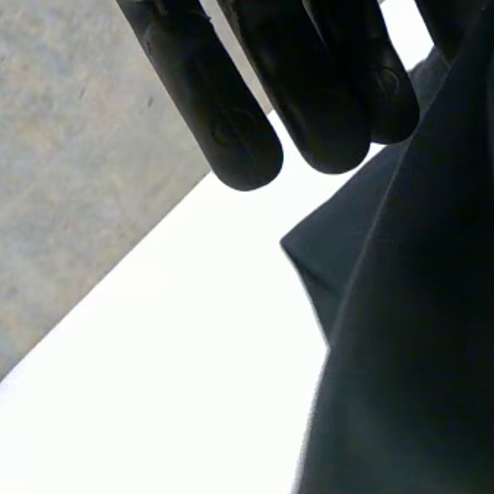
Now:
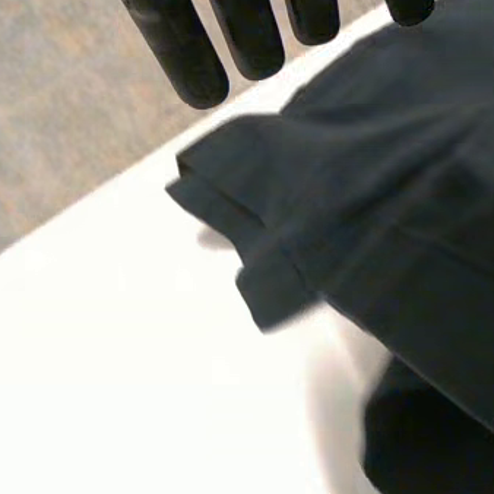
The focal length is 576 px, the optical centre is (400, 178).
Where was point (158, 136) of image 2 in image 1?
[149, 216]
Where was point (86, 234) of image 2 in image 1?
[94, 335]
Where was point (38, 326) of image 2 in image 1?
[59, 448]
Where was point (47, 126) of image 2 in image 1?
[32, 230]
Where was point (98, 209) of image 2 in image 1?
[101, 306]
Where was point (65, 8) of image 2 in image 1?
[27, 106]
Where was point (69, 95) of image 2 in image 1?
[49, 194]
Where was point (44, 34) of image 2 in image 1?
[11, 137]
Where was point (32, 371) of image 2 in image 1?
out of view
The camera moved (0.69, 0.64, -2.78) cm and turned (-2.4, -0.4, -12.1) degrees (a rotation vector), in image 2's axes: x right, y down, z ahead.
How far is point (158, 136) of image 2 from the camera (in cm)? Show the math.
Same point in image 1: (149, 216)
Lens distortion: small
With the camera's turn undone = (149, 216) rotated by (2.4, 0.4, 12.1) degrees = (154, 139)
Parallax in x = 154 − 158 = -4 px, too small to triangulate
Depth by eye ≈ 68.2 cm
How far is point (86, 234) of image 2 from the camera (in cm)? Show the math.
Same point in image 1: (94, 335)
Lens distortion: small
With the camera's turn undone = (94, 335) rotated by (2.4, 0.4, 12.1) degrees = (78, 243)
Parallax in y = 243 − 234 = 9 px, too small to triangulate
Depth by eye ≈ 56.3 cm
